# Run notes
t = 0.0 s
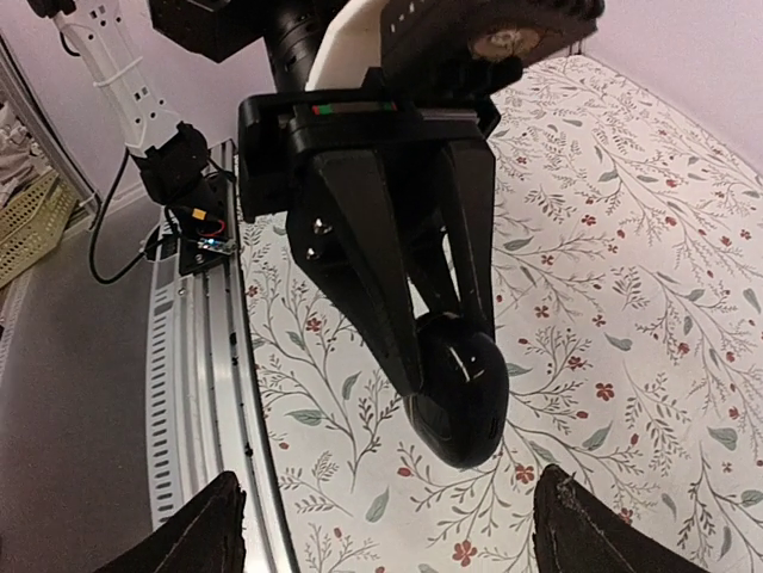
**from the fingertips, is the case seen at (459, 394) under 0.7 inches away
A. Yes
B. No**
B

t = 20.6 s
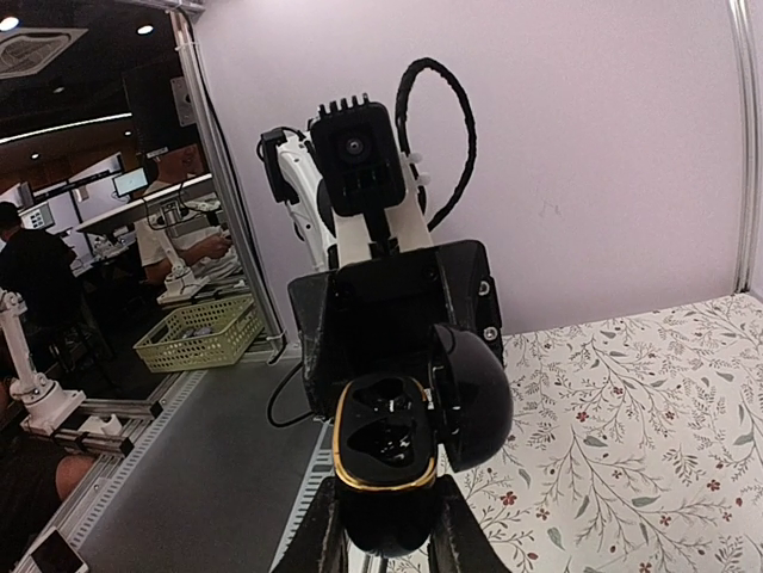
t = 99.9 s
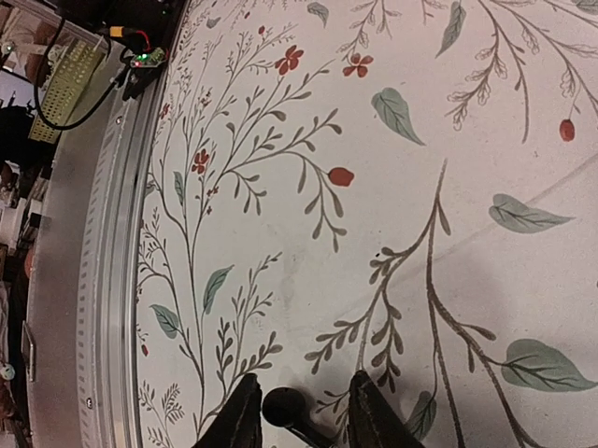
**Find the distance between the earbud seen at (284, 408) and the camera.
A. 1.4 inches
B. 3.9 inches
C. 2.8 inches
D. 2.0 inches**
B

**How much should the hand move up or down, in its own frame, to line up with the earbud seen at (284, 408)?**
Down: 0.6 inches

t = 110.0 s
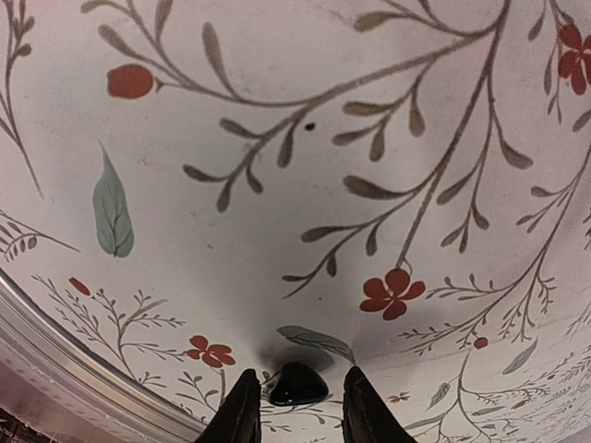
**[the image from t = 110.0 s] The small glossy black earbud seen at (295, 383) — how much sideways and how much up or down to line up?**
Left: 0.1 inches and down: 0.2 inches

